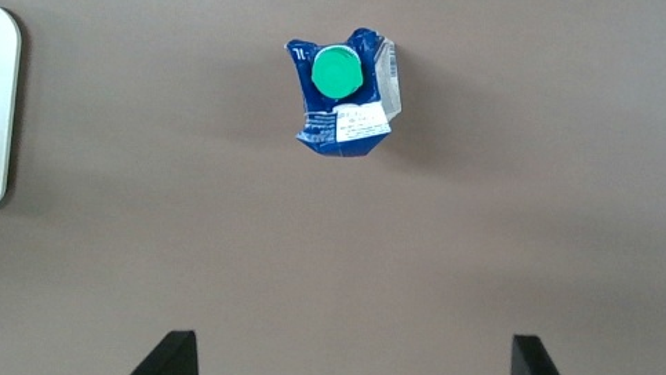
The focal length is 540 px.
Can you estimate how wide the green cap at pixel <338, 75> actually is in cm? -> 3.2
Tell me how far into the scene the green cap at pixel <338, 75> sits, measured from the camera. Give it in cm. -> 33.8
